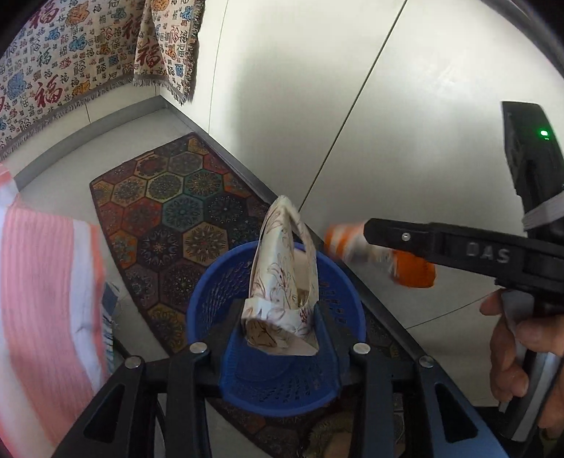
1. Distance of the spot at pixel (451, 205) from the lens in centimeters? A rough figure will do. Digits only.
28
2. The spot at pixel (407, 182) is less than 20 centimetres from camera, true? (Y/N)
N
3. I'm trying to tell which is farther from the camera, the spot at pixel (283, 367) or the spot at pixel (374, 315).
spot at pixel (374, 315)
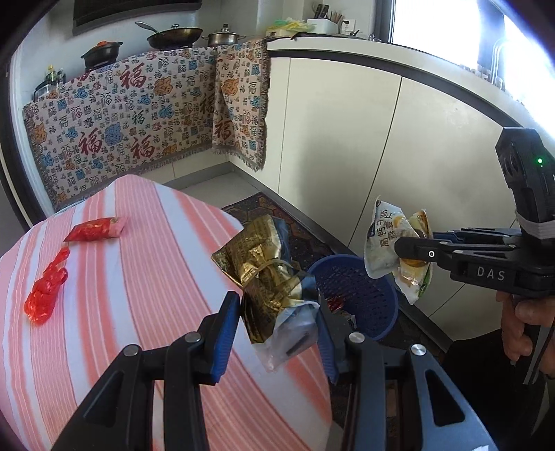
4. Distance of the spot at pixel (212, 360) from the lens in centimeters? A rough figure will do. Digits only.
7
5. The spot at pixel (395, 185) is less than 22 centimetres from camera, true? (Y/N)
N
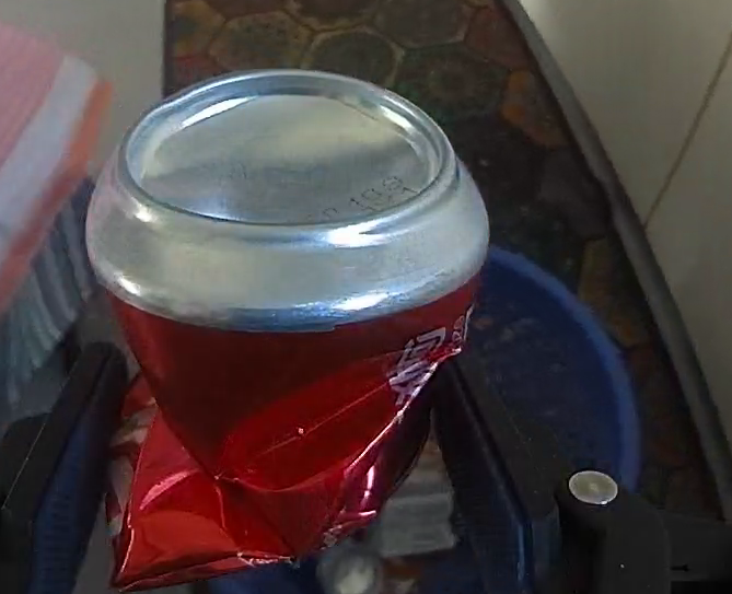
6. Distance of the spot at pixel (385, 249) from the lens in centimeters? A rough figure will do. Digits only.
8
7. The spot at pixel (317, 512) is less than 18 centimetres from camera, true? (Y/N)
Y
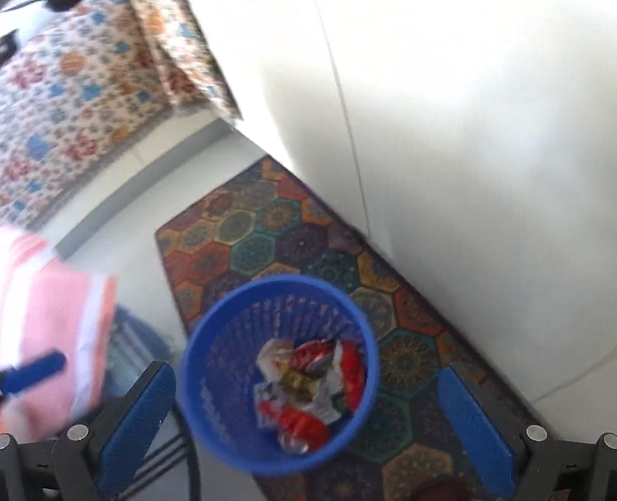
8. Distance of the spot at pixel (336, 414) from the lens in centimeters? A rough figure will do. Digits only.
47
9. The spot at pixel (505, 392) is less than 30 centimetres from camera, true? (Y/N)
N
